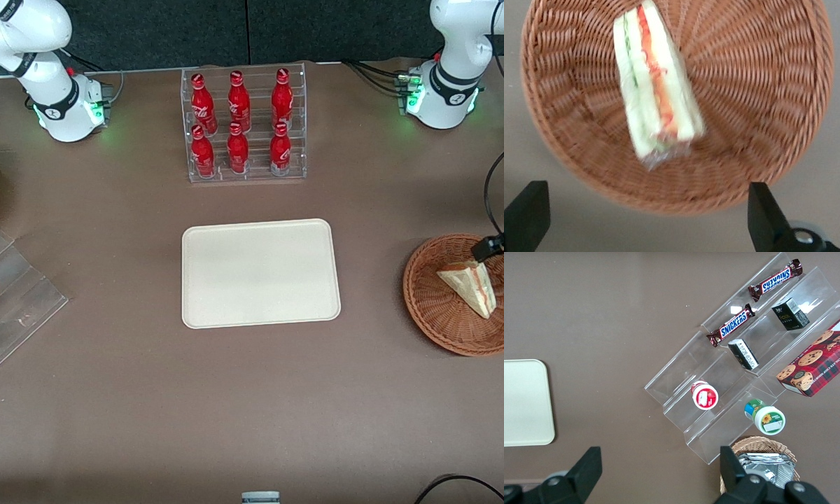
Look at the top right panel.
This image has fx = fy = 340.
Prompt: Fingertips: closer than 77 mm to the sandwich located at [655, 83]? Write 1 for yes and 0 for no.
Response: 0

